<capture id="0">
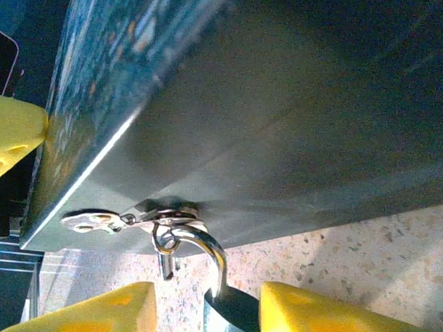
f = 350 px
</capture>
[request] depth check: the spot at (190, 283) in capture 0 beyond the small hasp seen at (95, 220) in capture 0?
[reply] yes
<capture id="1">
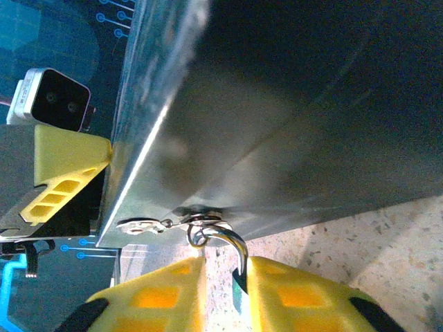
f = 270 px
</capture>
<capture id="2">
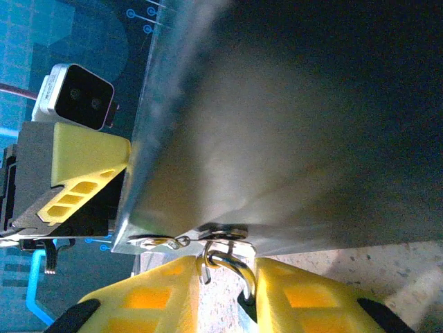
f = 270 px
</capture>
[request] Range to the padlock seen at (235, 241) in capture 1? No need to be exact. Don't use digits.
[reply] ninety-four millimetres
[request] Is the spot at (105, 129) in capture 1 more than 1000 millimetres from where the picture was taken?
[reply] no
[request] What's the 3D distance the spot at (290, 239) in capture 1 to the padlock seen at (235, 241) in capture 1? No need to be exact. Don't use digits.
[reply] thirty-four millimetres
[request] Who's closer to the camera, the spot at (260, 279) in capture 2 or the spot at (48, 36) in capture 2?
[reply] the spot at (260, 279) in capture 2
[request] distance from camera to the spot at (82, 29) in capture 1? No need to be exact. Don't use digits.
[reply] five hundred sixty-three millimetres
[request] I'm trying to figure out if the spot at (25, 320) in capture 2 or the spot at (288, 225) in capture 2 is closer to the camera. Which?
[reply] the spot at (288, 225) in capture 2
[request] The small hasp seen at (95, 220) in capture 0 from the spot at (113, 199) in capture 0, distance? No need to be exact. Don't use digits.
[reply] sixteen millimetres
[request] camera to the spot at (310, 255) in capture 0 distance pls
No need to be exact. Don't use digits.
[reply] one hundred eight millimetres
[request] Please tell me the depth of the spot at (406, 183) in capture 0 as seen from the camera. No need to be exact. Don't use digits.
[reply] sixty-eight millimetres
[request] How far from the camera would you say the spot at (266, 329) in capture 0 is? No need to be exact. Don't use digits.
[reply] eighty-five millimetres
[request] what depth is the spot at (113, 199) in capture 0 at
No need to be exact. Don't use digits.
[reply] seventy-five millimetres
